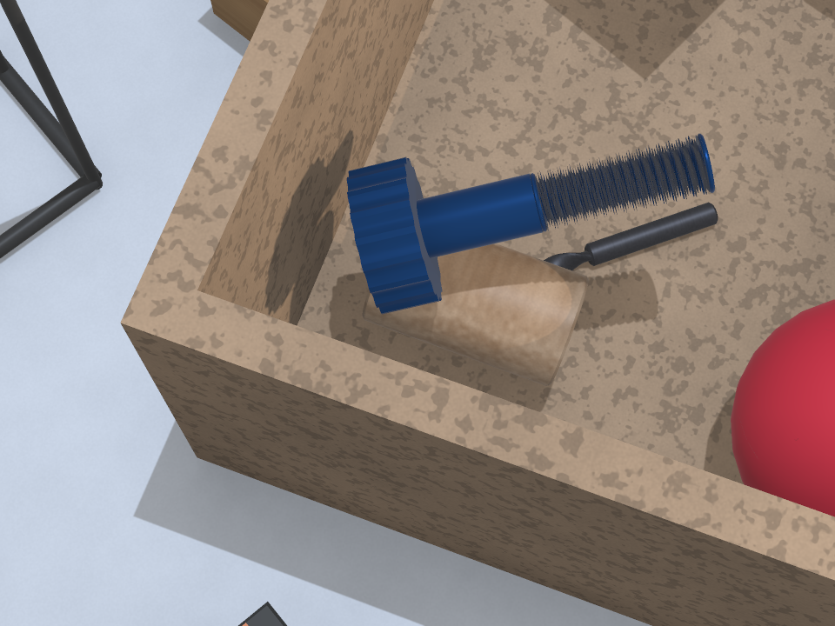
> Give me the range from the camera to the surface at (290, 218). Measure in meters.
~0.397 m
> Give me the range from the camera to the cylinder at (497, 311). Measure in meters.
~0.417 m
> Give me the range from the camera to the bolt at (494, 212). Measure in meters.
~0.388 m
> Give me the range from the camera to the surface at (435, 378). Measure in meters.
~0.326 m
> Give me the range from the camera to the surface at (480, 579). Measure in meters.
~0.432 m
> Give me the range from the camera to the surface at (385, 137). Measure in meters.
~0.474 m
> Depth reading at the surface at (492, 565) in meters?
~0.431 m
> What's the range from the camera to the surface at (802, 358) in meters?
~0.387 m
